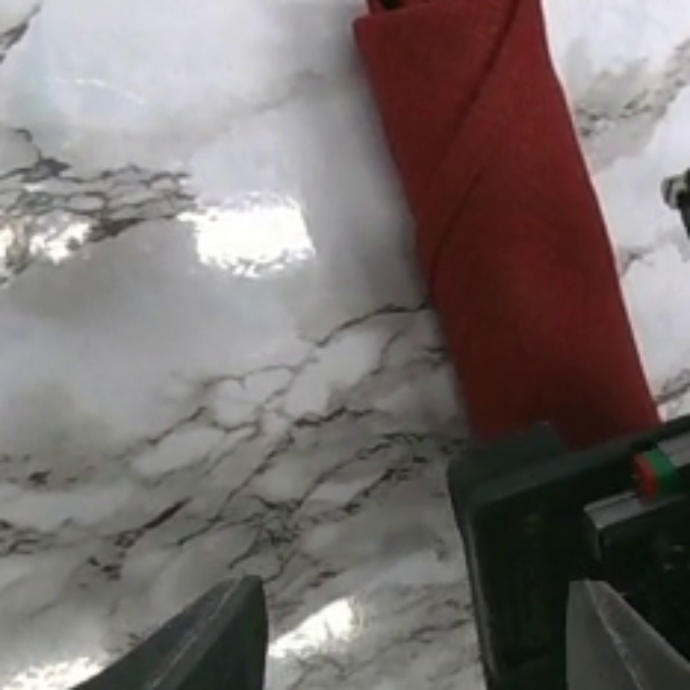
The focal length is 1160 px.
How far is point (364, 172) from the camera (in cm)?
31.3
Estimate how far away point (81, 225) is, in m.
0.269
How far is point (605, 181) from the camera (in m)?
0.366
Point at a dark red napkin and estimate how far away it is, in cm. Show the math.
Pixel: (476, 119)
Opposite edges: (418, 229), (588, 181)
Size in the image = sqrt((588 - 418)^2 + (229 - 181)^2) = 177 px
True size ≈ 4.7 cm
Depth = focal length * true size / size in the image = 1160 * 4.7 / 177 = 30.8 cm
